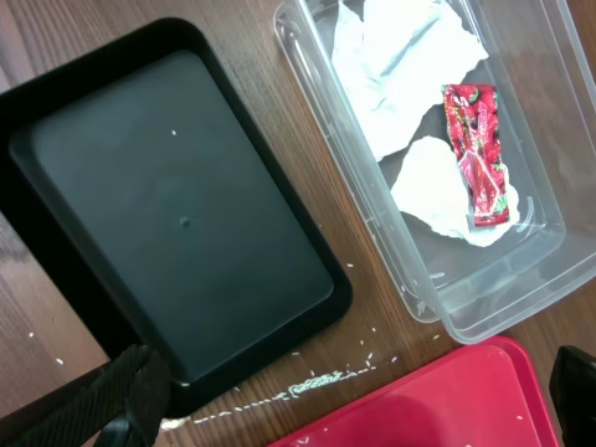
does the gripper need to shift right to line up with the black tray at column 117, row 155 No.
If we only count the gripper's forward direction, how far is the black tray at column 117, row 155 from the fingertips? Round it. 25 cm.
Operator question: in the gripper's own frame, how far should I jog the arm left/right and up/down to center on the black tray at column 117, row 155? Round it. 20 cm to the left, 2 cm down.
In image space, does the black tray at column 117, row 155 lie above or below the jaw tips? Above.
